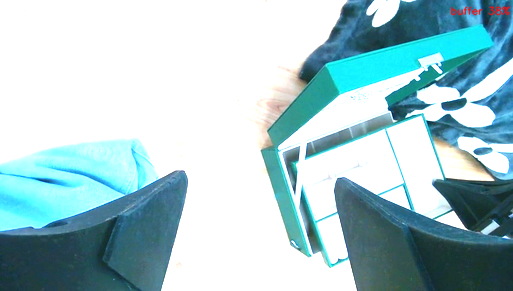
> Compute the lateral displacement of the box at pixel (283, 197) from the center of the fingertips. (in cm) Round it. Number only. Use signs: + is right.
3
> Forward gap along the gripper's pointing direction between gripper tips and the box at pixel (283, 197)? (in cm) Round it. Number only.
12
